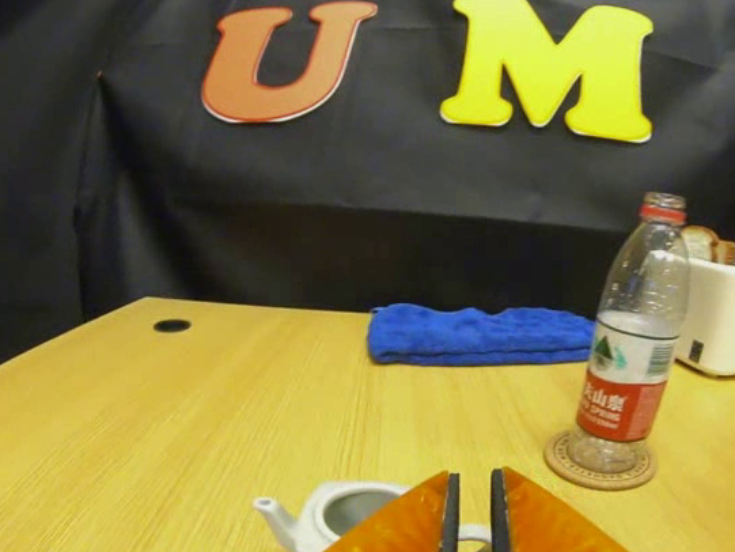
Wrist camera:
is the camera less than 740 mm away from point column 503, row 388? Yes.
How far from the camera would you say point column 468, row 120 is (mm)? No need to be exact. From the lens, point column 468, row 120 is about 615 mm away.
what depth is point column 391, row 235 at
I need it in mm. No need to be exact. Seen from the camera, point column 391, row 235 lies at a depth of 642 mm.
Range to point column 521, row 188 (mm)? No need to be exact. In camera coordinates, point column 521, row 188 has a depth of 604 mm.
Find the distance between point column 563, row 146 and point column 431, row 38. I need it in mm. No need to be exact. Point column 431, row 38 lies at a distance from point column 563, row 146 of about 302 mm.
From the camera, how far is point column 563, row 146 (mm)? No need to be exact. Measured from the camera, point column 563, row 146 is 587 mm away.
